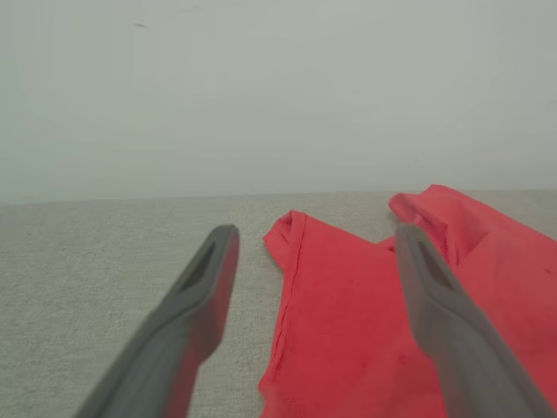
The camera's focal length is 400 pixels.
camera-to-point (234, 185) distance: 657 mm
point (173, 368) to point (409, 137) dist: 623 mm
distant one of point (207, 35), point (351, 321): point (207, 35)
